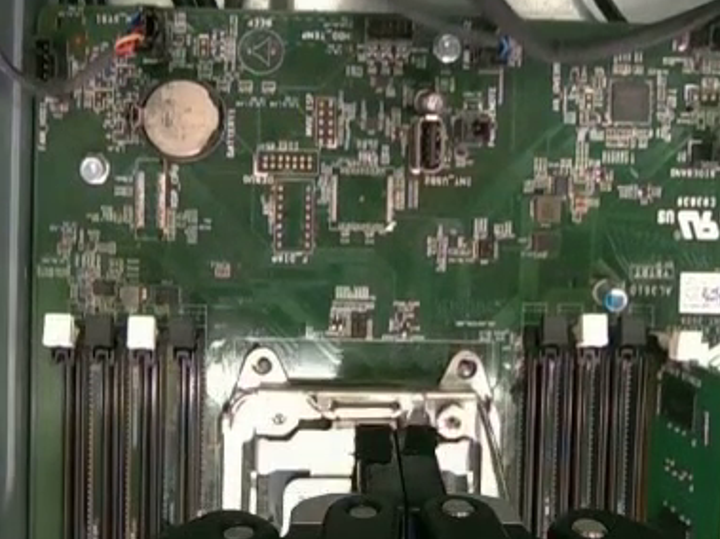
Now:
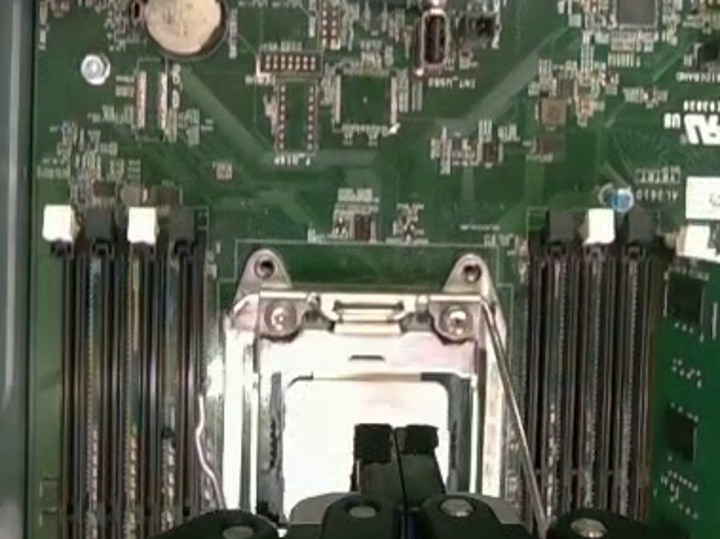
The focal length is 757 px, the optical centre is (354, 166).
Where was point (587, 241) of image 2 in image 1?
[582, 344]
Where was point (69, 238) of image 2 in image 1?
[69, 344]
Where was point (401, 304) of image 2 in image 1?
[398, 402]
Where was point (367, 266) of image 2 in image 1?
[364, 363]
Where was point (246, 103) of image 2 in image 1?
[243, 202]
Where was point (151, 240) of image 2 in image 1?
[150, 345]
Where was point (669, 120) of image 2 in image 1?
[663, 216]
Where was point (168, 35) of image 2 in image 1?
[166, 138]
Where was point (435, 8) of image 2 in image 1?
[431, 114]
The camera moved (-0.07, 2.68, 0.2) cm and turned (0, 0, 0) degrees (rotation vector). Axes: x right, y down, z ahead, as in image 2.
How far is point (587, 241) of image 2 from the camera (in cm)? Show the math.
Same point in image 1: (582, 344)
Lens distortion: small
Without the rotation = (582, 344) rotated by (0, 0, 0) degrees = (582, 344)
Disparity in y = 344 - 241 = 103 px
Pixels from centre = 344 - 166 = 178 px
Depth = (focal length * move down - pixels from centre * move ahead) / disparity = (757 * 2.68 - 178 * 0.2) / 103 = (2028.76 - 35.6) / 103 = 1993.16 / 103 = 19.4 cm
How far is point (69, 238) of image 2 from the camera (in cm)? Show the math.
Same point in image 1: (69, 344)
Lens distortion: small
Without the rotation = (69, 344) rotated by (0, 0, 0) degrees = (69, 344)
Disparity in y = 344 - 238 = 106 px
Pixels from centre = 344 - 166 = 178 px
Depth = (focal length * move down - pixels from centre * move ahead) / disparity = (757 * 2.68 - 178 * 0.2) / 106 = (2028.76 - 35.6) / 106 = 1993.16 / 106 = 18.8 cm
